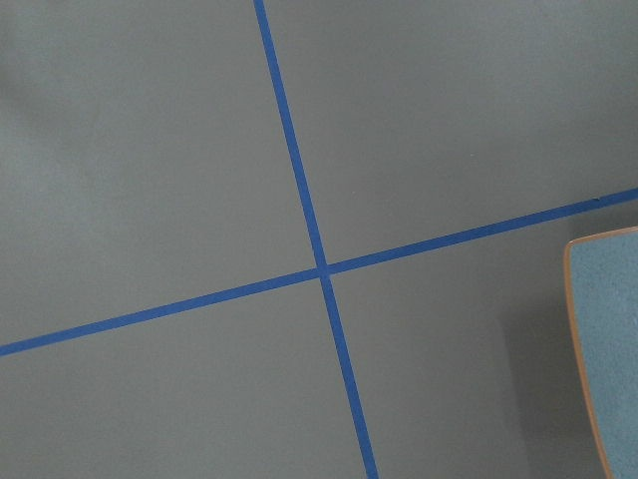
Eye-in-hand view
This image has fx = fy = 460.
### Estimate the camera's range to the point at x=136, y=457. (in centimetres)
about 43.8 cm

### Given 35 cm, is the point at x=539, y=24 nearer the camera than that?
no

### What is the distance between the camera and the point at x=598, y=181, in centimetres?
about 44.0 cm

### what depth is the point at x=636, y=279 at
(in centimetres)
about 36.8 cm

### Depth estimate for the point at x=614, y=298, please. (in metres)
about 0.368 m

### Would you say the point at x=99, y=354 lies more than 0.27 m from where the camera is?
yes

